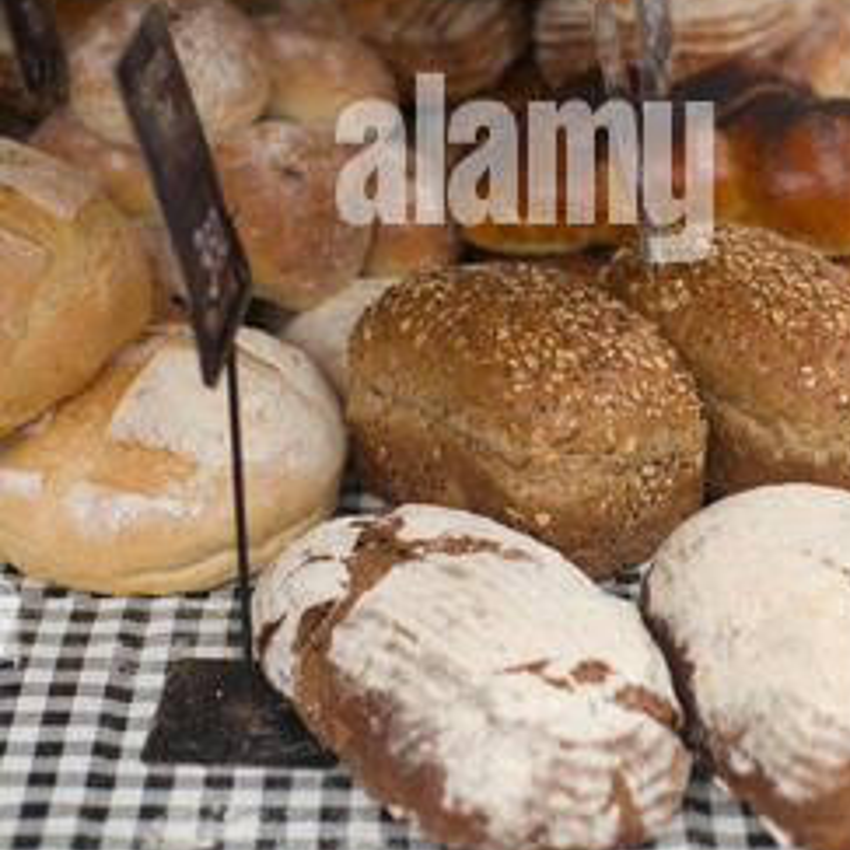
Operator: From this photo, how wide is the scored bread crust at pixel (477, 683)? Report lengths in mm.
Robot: 150 millimeters
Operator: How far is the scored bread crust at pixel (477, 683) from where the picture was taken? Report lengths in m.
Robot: 1.303 meters
